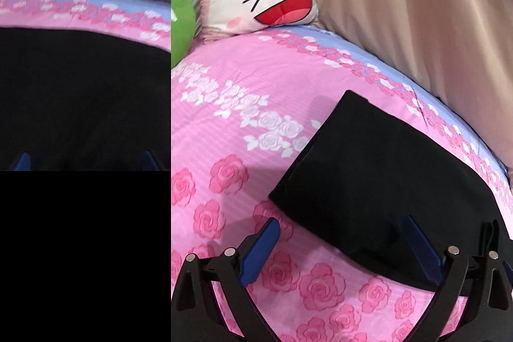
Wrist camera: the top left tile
Input: How far does the point at [119, 10] lie from the point of view of this shot?
Output: 46.2 centimeters
Input: From the camera's viewpoint, is the point at [139, 29] closer in than the black knit pants at pixel [110, 120]? Write 1 for yes and 0 for no.
Output: 0
Input: depth of the point at [89, 26]
Output: 39.6 centimeters
Input: Compute the depth of the point at [150, 156] in camera coordinates.
Output: 10.3 centimeters
